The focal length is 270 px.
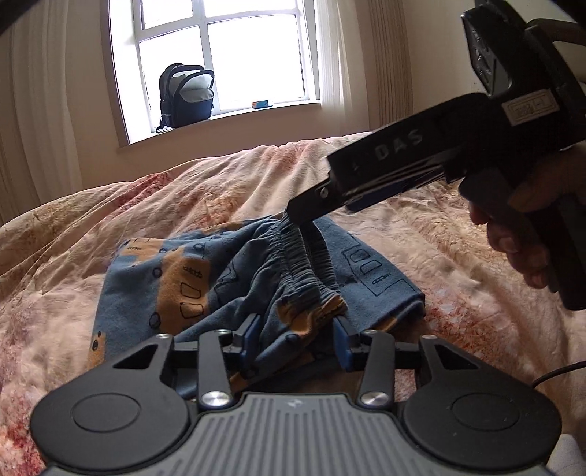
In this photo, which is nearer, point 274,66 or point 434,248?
point 434,248

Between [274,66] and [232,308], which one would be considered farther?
[274,66]

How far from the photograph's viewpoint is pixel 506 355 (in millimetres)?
137

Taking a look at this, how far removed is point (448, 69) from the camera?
3.603ft

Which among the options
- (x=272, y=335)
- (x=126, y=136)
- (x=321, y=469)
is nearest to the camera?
(x=321, y=469)

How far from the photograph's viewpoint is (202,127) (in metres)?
1.429

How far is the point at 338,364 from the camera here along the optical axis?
0.493ft

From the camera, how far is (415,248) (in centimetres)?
24.5

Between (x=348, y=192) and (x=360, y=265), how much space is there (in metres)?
0.107

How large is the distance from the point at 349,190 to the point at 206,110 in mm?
1779

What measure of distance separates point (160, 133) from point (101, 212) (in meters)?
1.324

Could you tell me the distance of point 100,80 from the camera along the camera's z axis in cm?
104.5

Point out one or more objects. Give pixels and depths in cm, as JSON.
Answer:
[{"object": "backpack", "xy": [187, 97], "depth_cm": 136.4}]

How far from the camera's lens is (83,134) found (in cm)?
115.2

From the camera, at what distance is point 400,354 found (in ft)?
0.289

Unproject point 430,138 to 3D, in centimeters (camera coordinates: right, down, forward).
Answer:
(5.4, -4.7, 9.4)

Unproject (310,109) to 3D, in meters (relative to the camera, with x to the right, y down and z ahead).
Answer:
(0.088, -0.920, 1.559)

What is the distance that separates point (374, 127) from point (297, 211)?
168.0 centimetres
